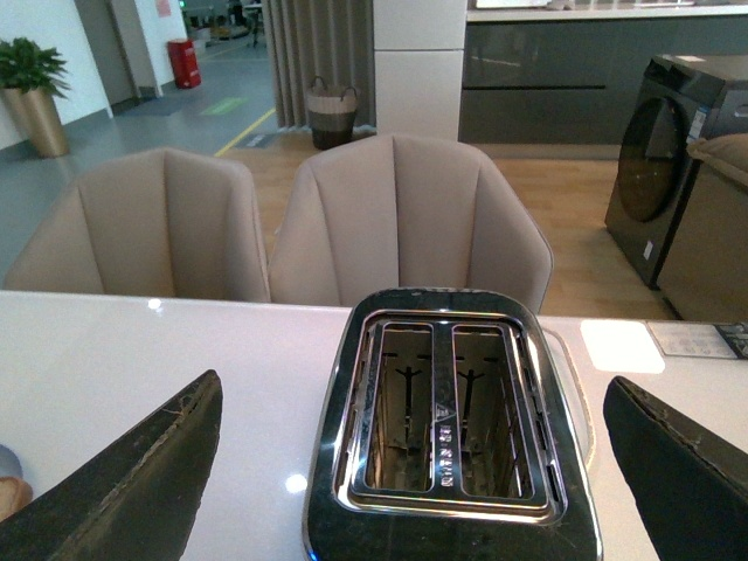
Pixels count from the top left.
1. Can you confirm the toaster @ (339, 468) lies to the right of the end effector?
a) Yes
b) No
b
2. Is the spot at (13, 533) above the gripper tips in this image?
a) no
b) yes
a
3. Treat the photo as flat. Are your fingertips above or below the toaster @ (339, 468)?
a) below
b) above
b
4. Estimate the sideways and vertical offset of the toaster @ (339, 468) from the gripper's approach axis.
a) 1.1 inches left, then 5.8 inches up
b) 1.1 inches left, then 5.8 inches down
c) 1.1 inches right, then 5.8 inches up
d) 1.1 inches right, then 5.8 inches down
b
